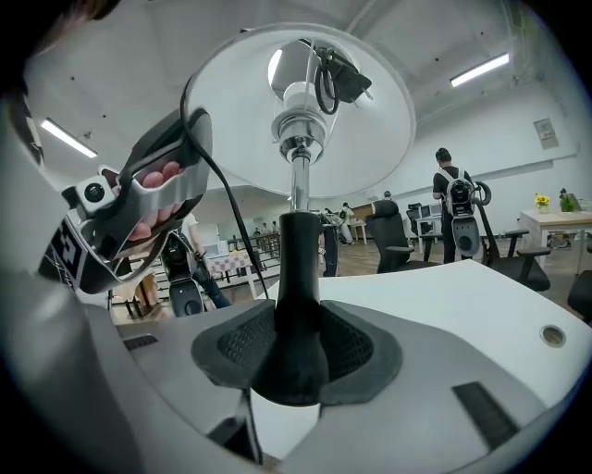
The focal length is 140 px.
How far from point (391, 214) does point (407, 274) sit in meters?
1.033

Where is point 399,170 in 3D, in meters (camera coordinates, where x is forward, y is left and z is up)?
(3.359, -2.942, 1.784)

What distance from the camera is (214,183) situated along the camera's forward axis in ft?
9.723

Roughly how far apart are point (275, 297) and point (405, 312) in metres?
0.453

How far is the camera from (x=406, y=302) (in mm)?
326

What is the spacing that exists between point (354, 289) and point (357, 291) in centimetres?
2.0

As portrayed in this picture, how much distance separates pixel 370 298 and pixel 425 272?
28.6 centimetres

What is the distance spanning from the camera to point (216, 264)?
1.820 m

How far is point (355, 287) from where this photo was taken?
51.0 cm

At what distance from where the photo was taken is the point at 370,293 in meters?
0.433

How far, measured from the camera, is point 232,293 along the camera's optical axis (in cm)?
253.2

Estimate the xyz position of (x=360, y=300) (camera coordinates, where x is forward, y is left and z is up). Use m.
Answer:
(0.412, -0.206, -0.222)

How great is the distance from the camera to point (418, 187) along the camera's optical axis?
296.0 centimetres

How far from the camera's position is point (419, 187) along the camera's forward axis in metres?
2.935

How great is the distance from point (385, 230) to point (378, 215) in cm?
16.6

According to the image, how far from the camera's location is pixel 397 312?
0.300 meters

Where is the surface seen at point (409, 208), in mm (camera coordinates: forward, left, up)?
(2813, -2666, 567)
